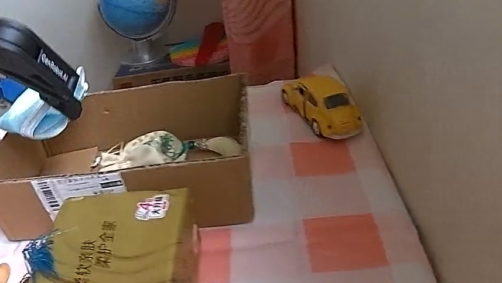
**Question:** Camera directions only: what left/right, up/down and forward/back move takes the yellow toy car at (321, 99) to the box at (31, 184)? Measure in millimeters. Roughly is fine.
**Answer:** Left 234 millimetres, down 85 millimetres and back 115 millimetres.

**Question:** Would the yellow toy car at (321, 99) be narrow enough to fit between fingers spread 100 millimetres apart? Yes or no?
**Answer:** Yes.

